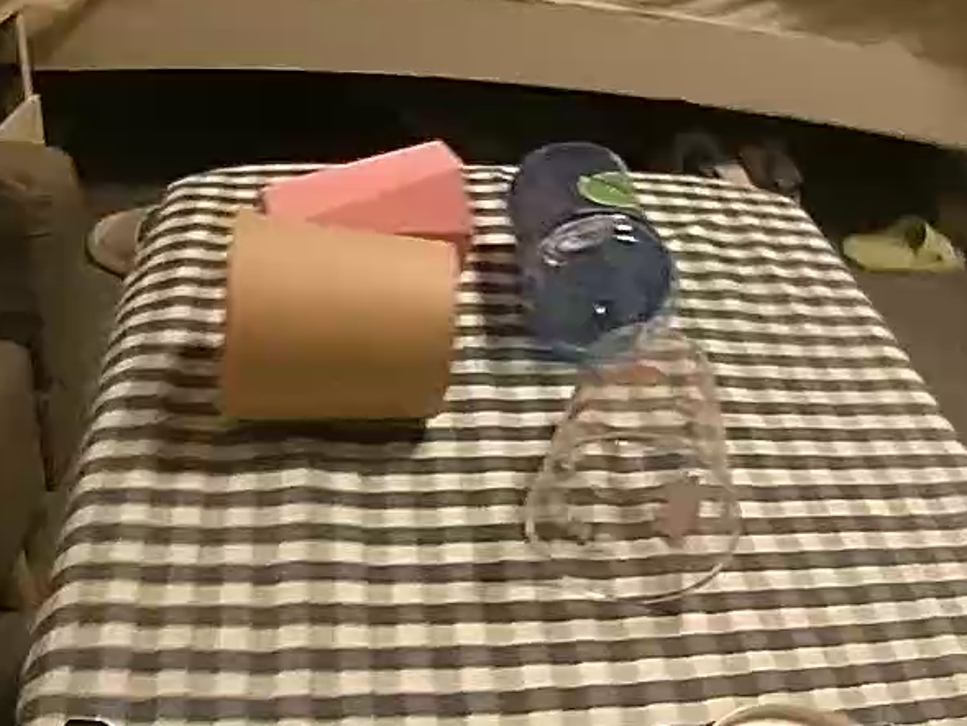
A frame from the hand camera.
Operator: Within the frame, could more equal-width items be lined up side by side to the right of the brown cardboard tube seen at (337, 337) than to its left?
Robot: Yes.
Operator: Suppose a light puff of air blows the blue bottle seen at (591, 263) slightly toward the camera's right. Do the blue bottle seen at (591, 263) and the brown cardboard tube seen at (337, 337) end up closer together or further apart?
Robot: Further apart.
